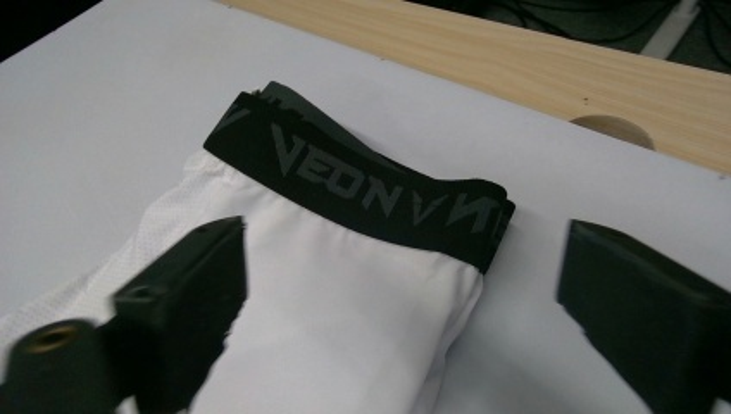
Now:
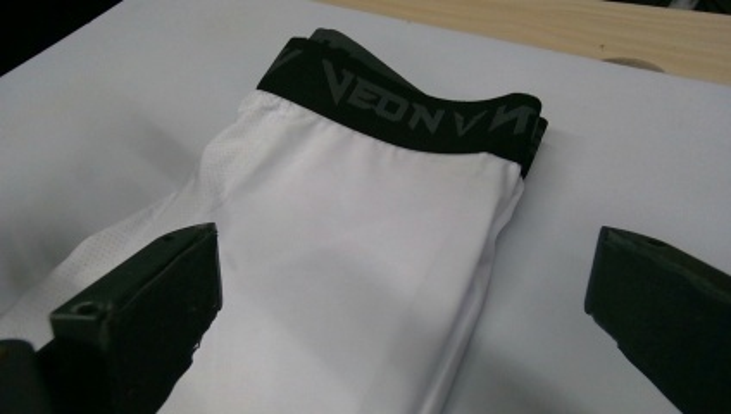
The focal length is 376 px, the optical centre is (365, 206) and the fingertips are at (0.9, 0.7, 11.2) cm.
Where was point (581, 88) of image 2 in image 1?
[557, 160]
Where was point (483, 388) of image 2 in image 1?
out of view
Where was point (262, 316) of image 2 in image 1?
out of view
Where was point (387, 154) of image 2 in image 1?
[336, 237]
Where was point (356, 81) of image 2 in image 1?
[307, 150]
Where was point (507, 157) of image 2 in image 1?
[463, 259]
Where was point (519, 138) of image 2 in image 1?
[477, 238]
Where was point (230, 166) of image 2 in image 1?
[169, 236]
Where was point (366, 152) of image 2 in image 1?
[315, 232]
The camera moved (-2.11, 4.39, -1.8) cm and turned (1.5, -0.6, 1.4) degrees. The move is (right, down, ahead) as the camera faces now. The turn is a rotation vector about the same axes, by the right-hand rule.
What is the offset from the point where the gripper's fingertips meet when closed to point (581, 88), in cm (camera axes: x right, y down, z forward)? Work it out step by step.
Match in image 1: (557, 160)
Lens distortion: small
Corrected for the turn = (557, 160) rotated by (-1.5, 0.6, -1.4) degrees = (560, 165)
Disparity in y = 165 - 88 = 77 px
Pixels from centre = 165 - 206 = -41 px
Depth = (focal length * move down - pixels from centre * move ahead) / disparity = (376 * 4.39 - (-41) * (-1.8)) / 77 = (1650.64 - 73.8) / 77 = 1576.84 / 77 = 20.5 cm
Right of the camera = (x - centre x) * depth / focal length = (581 - 365) * 20.5 / 376 = 11.8 cm
Down from the camera = (y - centre y) * depth / focal length = (88 - 206) * 20.5 / 376 = -6.4 cm
From the fingertips = (right, down, depth) - fingertips = (11.8, -6.4, 20.5) - (0.9, 0.7, 11.2) = (10.9, -7.1, 9.3) cm
Between the fingers? no
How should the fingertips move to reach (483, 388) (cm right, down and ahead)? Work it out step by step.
Match in image 1: out of view, so can't triangulate
Depth: about 13.2 cm
Right of the camera = (x - centre x) * depth / focal length = (483 - 365) * 13.2 / 376 = 4.1 cm
Down from the camera = (y - centre y) * depth / focal length = (388 - 206) * 13.2 / 376 = 6.4 cm
From the fingertips = (right, down, depth) - fingertips = (4.1, 6.4, 13.2) - (0.9, 0.7, 11.2) = (3.2, 5.7, 2.0) cm
Between the fingers? no
